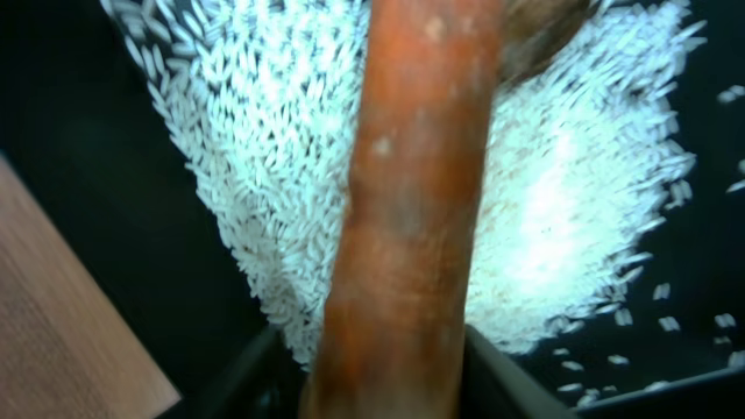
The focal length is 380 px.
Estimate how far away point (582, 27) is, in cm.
9.6
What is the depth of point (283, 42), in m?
0.098
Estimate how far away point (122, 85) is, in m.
0.100
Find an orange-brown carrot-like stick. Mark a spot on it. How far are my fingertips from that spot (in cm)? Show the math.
Where the fingertips would meet: at (369, 344), depth ≈ 9.5 cm
Orange-brown carrot-like stick: at (387, 368), depth ≈ 7.5 cm
Forward = object depth − fingertip depth = 7.5 − 9.5 = -2.0 cm
Right of the fingertips ≈ 0.4 cm
Down from the fingertips ≈ -0.2 cm
Total distance = √(forward² + right² + down²) = √((-2.0)² + 0.4² + (-0.2)²) = 2.0 cm
